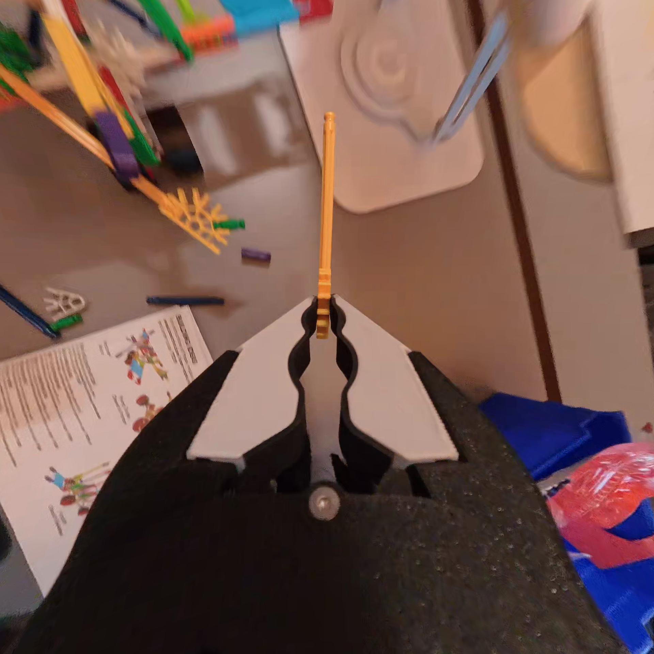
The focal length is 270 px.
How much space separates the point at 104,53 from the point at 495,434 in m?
0.230

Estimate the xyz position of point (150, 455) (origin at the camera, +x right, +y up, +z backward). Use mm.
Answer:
(-40, -29, -63)

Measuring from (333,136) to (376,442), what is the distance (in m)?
0.144

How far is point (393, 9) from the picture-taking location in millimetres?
243

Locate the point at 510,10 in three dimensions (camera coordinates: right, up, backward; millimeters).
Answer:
(70, 121, -105)

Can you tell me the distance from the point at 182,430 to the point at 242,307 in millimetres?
172

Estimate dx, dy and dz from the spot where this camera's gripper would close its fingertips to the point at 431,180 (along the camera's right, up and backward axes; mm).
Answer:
(100, 126, -112)

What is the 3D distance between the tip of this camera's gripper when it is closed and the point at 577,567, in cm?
37.6

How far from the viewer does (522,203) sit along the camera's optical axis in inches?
11.67

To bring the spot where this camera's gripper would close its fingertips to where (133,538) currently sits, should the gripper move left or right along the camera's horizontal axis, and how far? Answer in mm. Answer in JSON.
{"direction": "left", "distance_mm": 35}

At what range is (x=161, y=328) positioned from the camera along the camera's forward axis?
0.207 m

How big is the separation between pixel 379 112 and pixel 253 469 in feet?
0.969

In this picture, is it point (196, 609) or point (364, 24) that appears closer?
point (196, 609)

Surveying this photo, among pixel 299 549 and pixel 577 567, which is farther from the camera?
pixel 577 567

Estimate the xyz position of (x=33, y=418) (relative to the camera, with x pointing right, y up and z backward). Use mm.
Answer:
(-198, -62, -185)

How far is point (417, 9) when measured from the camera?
0.250 m

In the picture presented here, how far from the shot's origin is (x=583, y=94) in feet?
0.328

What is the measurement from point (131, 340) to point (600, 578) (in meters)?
0.483

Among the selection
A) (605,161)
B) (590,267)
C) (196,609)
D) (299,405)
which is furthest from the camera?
(590,267)

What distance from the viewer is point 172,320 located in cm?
20.9

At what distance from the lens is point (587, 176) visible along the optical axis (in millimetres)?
107

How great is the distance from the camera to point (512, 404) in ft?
0.875

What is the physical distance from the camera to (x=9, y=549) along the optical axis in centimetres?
19.9

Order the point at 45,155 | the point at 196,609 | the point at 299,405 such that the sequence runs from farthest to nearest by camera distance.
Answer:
the point at 45,155 → the point at 299,405 → the point at 196,609

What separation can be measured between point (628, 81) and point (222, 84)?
25.0 centimetres

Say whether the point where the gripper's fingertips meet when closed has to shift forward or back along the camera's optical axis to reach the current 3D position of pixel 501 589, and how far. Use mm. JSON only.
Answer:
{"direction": "back", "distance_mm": 111}
